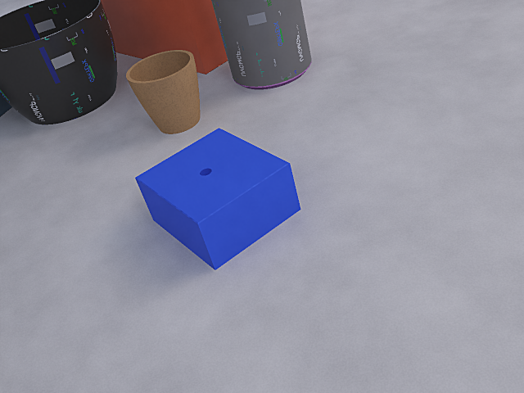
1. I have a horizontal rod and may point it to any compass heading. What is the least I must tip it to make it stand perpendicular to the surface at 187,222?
~0 degrees
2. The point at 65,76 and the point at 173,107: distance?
~11 centimeters
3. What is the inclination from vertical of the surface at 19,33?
~3 degrees
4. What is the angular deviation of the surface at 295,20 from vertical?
~0 degrees
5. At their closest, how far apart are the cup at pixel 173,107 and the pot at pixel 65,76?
~6 centimeters
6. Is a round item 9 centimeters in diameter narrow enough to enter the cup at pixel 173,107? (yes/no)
no
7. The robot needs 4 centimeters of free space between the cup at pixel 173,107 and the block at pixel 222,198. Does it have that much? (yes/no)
yes
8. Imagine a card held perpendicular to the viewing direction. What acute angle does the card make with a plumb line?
~36 degrees
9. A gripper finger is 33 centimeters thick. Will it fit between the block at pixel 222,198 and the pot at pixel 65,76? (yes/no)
no
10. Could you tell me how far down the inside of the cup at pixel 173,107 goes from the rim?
~4 centimeters
